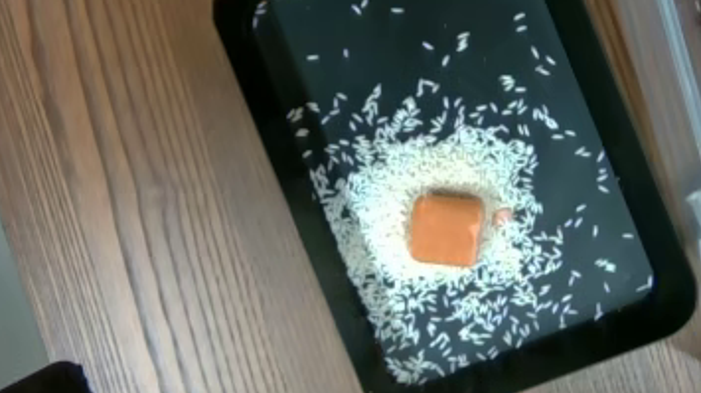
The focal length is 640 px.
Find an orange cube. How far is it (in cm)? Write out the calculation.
Position in the image: (447, 220)
Endpoints: (412, 226), (479, 233)
Size in the image = √((479 - 412)² + (233 - 226)²) = 67 px
Actual size ≈ 3.7 cm
Depth = focal length · actual size / size in the image = 640 · 3.7 / 67 = 35.3 cm
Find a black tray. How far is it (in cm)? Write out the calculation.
Position in the image: (281, 74)
Endpoints: (292, 211), (613, 83)
Size in the image = √((613 - 292)² + (211 - 83)²) = 346 px
Actual size ≈ 20.0 cm
Depth = focal length · actual size / size in the image = 640 · 20.0 / 346 = 37.0 cm
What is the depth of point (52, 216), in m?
0.402
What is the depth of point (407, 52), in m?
0.378
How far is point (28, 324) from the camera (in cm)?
125.9
